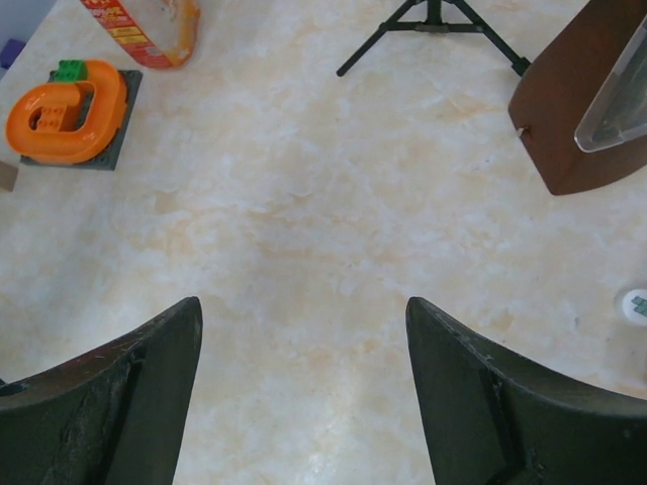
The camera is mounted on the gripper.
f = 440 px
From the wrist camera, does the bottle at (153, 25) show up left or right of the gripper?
Left
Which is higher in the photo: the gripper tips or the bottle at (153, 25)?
The bottle at (153, 25)
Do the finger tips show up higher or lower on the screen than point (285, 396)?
Higher
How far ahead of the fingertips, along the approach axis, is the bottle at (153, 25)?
377 mm
